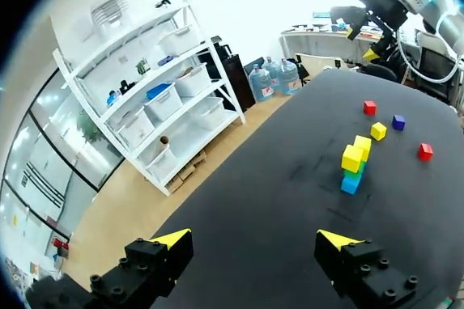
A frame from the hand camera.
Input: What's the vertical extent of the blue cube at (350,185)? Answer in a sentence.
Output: As it sits, the blue cube at (350,185) is 1.2 inches tall.
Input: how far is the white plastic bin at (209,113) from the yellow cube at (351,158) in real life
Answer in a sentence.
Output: distance from the yellow cube at (351,158) to the white plastic bin at (209,113) is roughly 56.7 inches
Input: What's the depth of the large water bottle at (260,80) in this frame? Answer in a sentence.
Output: In this image, the depth of the large water bottle at (260,80) is roughly 67.8 inches.
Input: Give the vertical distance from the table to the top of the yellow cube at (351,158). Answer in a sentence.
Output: The top of the yellow cube at (351,158) is 3.5 inches above the table.
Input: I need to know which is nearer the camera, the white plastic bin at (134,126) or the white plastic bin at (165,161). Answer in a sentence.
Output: Comparing how far the white plastic bin at (134,126) and the white plastic bin at (165,161) are from the camera, the nearer is the white plastic bin at (134,126).
